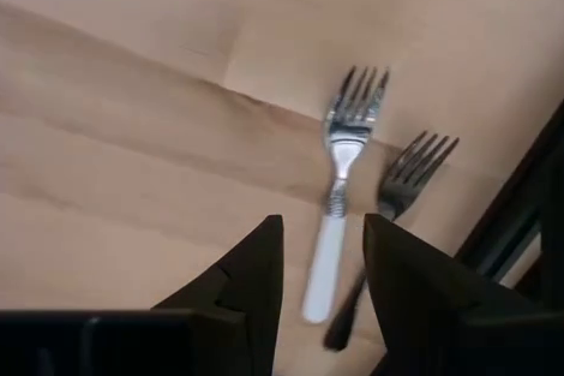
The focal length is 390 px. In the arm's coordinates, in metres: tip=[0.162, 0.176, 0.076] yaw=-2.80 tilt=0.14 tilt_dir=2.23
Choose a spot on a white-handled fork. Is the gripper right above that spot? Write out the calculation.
White-handled fork: pixel (337, 214)
Where the gripper would land: (304, 112)
Gap right in the image ≈ 0.018 m
Gap up in the image ≈ -0.060 m
Image right, in the arm's axes = (cos(yaw), sin(yaw)) = (cos(-2.80), sin(-2.80)) = (-0.942, -0.335)
Image up, in the arm's axes = (-sin(yaw), cos(yaw)) = (0.335, -0.942)
Move = gap right · image right + gap up · image up = 0.018 · (-0.942, -0.335) + (-0.060) · (0.335, -0.942) = (-0.037, 0.050) m
New position = tip + move = (0.162, 0.176) + (-0.037, 0.050) = (0.125, 0.226) m
Length of the move = √((-0.037)² + 0.050²) = 0.062 m
Lined up (within 0.02 m)? 0.062 ≥ 0.02, so no
